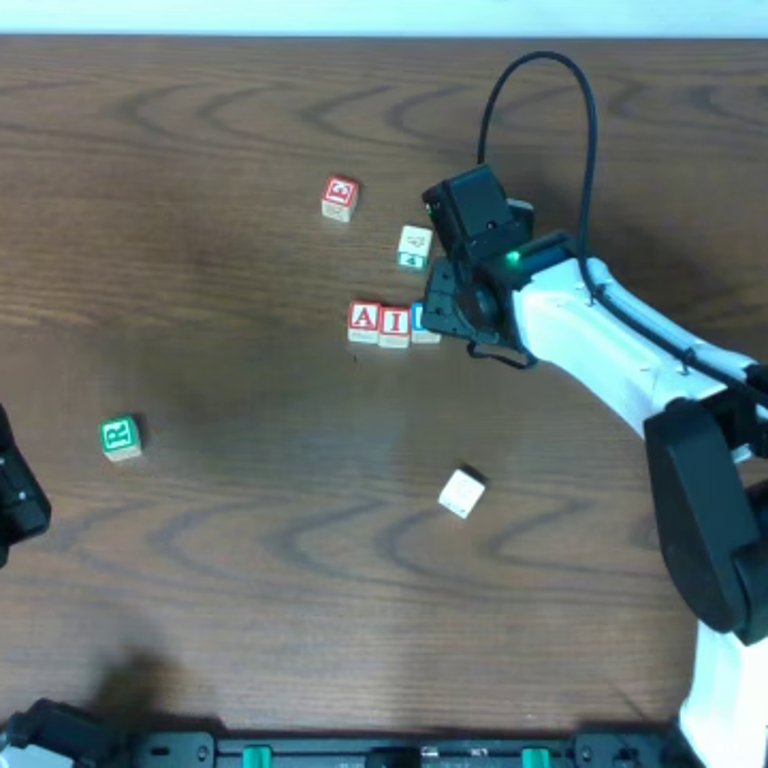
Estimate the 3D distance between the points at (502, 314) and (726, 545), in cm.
24.7
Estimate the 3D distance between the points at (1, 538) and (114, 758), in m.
0.322
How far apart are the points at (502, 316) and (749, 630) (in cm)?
26.8
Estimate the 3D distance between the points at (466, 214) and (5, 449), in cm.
39.5
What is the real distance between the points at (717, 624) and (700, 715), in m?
0.175
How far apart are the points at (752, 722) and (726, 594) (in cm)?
17.0
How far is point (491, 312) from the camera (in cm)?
67.4
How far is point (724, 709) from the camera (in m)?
0.615
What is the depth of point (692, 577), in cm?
52.1
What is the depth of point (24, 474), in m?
0.448
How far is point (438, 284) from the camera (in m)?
0.847
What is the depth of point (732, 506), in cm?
48.8
